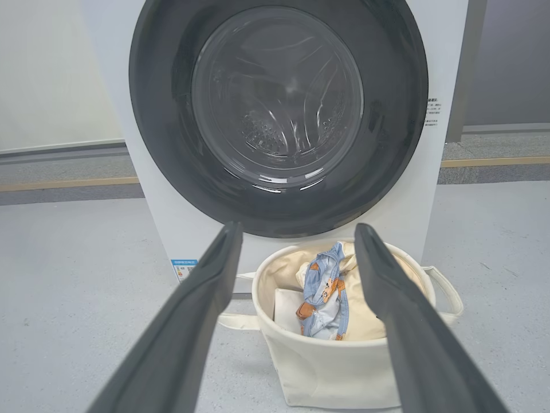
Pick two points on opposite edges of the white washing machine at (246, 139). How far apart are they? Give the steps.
Real size ~ 59.9 cm
Endpoints: (125, 139), (444, 139)
Size in pixels = 444 - 125 = 319 px
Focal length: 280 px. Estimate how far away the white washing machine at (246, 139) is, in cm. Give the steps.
Depth = focal length * real size / size in pixels = 280 * 59.9 / 319 = 52.6 cm
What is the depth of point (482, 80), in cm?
139.8
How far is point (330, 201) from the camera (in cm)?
54.4
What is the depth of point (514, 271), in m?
0.79
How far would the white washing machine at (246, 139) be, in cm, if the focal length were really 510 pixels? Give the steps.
Depth = focal length * real size / size in pixels = 510 * 59.9 / 319 = 95.8 cm
